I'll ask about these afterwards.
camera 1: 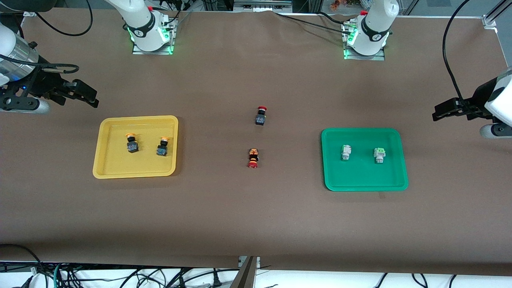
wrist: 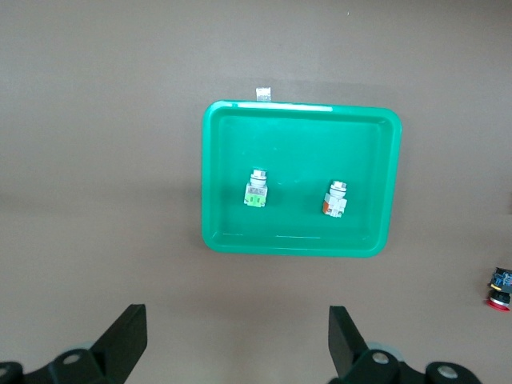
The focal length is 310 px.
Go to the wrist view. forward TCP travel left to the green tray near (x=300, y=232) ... 416 mm.
